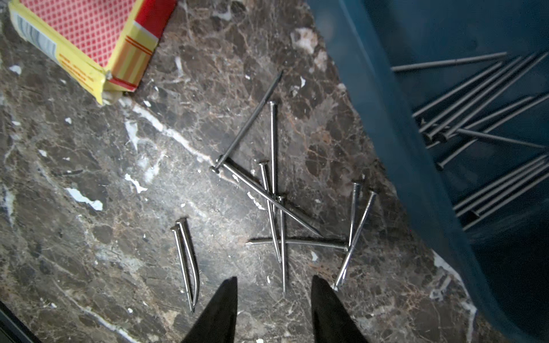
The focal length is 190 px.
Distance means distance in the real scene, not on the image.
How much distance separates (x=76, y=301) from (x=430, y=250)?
29.3 cm

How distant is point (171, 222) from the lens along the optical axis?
0.148 m

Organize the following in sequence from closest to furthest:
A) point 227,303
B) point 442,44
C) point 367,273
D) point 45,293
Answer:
point 227,303 < point 442,44 < point 367,273 < point 45,293

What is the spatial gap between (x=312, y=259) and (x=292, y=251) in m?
0.017

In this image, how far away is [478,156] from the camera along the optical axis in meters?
0.120

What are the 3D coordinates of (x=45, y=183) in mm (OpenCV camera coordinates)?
(-176, 5, 149)

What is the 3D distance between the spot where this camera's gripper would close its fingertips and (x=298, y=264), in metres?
0.057

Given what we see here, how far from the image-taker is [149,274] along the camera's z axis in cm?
15.8

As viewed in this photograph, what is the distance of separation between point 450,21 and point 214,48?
5.46 inches

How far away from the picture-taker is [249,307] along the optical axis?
0.157 m

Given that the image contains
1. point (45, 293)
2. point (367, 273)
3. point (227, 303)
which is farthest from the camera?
point (45, 293)

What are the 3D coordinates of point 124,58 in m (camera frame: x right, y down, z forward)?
(-0.086, -0.064, 0.112)

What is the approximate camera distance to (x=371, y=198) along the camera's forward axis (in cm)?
13.1

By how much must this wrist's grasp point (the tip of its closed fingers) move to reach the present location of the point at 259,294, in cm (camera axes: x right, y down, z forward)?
(-1.1, 3.8, 5.9)

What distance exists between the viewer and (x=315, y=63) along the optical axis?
4.73 inches

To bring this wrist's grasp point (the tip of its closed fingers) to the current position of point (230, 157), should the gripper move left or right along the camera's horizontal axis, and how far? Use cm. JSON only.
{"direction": "left", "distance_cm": 3.0}

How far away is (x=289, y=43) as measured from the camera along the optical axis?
11.9 centimetres

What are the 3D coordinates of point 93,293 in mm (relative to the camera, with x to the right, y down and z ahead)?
(-155, 95, 166)

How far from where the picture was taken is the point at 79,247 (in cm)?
15.8

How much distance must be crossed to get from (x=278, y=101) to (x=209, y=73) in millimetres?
48

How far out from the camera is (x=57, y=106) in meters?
0.137

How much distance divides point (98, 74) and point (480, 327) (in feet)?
1.013

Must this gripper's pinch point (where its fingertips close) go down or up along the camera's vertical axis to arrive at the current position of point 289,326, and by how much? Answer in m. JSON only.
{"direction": "down", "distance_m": 0.065}

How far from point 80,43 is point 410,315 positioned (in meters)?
0.278

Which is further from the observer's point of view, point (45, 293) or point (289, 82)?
point (45, 293)

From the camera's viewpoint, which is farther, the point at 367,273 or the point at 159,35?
the point at 367,273

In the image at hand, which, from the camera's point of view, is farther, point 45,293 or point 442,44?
point 45,293
